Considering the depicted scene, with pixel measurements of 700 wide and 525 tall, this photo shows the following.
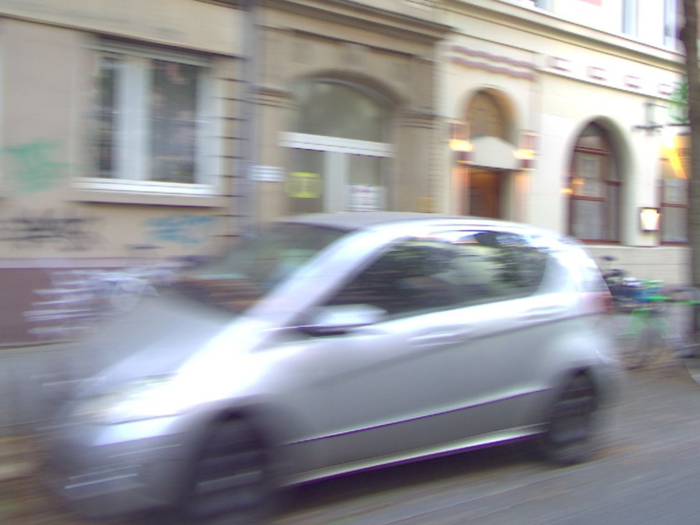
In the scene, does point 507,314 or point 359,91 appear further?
point 359,91

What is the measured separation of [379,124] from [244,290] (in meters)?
7.14

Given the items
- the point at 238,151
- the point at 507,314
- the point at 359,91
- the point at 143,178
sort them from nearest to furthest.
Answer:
the point at 507,314 → the point at 143,178 → the point at 238,151 → the point at 359,91

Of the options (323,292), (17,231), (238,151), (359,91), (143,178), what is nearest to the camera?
(323,292)

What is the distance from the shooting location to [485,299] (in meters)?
4.19

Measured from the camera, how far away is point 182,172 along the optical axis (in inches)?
317

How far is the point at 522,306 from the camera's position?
4.34m

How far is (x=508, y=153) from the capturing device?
11605 mm

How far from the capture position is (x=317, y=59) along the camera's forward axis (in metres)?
8.95

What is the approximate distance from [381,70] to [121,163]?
4.10m

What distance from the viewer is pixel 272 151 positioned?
27.7ft

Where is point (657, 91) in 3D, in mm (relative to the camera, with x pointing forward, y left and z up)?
(14298, -6220, 3392)

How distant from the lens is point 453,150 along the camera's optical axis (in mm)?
10750

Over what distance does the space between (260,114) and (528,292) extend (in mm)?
4898

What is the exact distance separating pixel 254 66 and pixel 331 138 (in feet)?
5.78

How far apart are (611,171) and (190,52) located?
934 centimetres

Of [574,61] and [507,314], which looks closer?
[507,314]

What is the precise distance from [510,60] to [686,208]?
4.74 metres

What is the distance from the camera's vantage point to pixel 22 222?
674 centimetres

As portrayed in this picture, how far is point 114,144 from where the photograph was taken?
25.6 feet

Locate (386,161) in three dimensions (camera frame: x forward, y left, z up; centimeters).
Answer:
(1017, -55, 149)

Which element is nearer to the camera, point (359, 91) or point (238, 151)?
point (238, 151)

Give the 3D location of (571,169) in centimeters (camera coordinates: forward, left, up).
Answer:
(1327, -418, 173)
